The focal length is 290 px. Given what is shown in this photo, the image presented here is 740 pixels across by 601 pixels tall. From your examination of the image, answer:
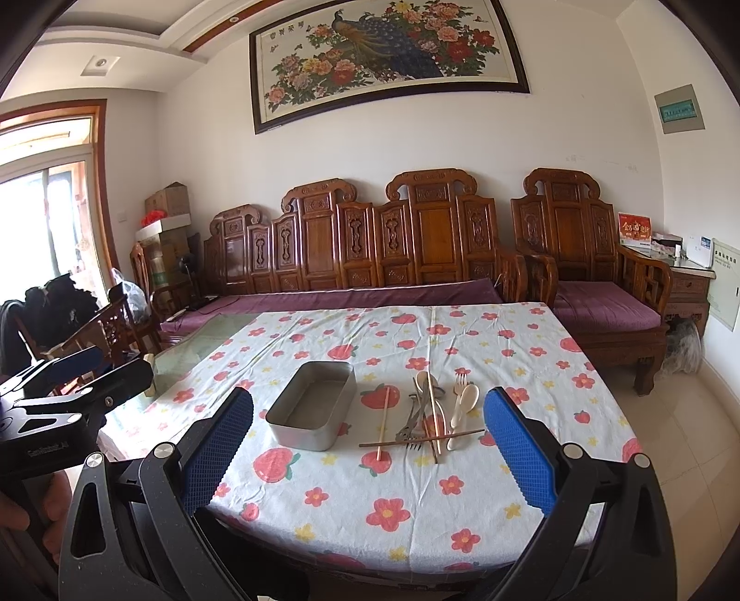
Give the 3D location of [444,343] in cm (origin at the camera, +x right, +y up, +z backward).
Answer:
(19.8, -8.3, -72.4)

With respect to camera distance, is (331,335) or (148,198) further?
(148,198)

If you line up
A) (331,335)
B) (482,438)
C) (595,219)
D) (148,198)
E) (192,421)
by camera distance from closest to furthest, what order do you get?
(482,438) → (192,421) → (331,335) → (595,219) → (148,198)

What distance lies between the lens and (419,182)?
1473 millimetres

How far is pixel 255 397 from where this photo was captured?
1.978 ft

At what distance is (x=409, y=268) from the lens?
5.202 ft

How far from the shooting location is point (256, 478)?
0.385 meters

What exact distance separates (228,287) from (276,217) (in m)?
0.655

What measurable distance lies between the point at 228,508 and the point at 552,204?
1.823 metres

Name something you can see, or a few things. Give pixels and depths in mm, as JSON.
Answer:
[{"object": "empty metal tin", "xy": [312, 406], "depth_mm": 556}]

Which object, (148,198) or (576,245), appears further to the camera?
(148,198)

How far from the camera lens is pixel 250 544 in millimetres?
309

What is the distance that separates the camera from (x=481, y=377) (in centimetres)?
56.4

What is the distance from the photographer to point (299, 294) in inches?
66.81

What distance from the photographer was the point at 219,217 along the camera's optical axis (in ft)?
6.203

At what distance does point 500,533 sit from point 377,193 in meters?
1.679

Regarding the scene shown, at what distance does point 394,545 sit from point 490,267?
4.768 ft

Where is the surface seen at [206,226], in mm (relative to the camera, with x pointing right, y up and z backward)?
(-1332, 704, -1993)
